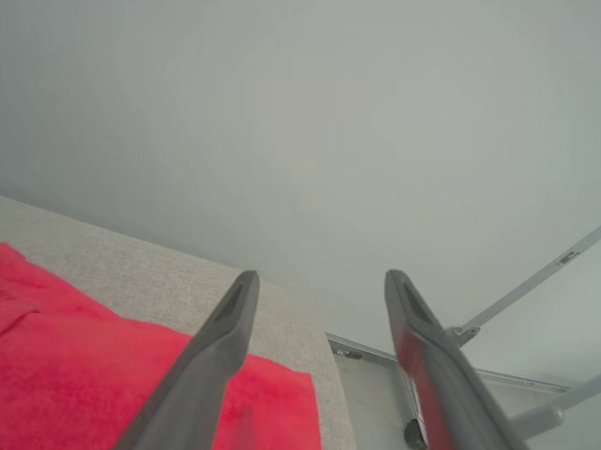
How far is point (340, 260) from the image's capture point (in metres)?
0.598

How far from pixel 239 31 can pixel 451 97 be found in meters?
0.288

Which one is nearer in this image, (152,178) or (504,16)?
(504,16)

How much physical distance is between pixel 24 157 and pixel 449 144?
24.93 inches

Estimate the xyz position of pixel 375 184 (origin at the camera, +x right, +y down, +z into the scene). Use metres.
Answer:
(0.120, -0.065, 0.510)

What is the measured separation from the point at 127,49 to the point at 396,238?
0.484 meters

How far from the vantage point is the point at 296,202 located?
20.73 inches

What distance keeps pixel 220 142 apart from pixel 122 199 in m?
0.196

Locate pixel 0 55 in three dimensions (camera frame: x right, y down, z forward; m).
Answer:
(-0.373, -0.211, 0.401)

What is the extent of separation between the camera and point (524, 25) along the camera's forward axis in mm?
386

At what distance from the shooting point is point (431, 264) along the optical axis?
0.607 meters

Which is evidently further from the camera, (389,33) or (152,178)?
(152,178)

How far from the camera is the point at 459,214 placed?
542 mm

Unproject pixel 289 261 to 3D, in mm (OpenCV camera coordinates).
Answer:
(-22, 70, 595)

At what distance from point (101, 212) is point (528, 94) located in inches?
26.67

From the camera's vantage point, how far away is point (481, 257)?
1.968ft

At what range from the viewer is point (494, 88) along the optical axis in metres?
0.428

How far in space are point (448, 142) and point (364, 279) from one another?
0.297 metres

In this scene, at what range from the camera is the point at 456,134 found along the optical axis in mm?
463

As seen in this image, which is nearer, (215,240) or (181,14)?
(181,14)

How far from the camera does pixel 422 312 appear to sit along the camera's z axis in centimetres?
8.2
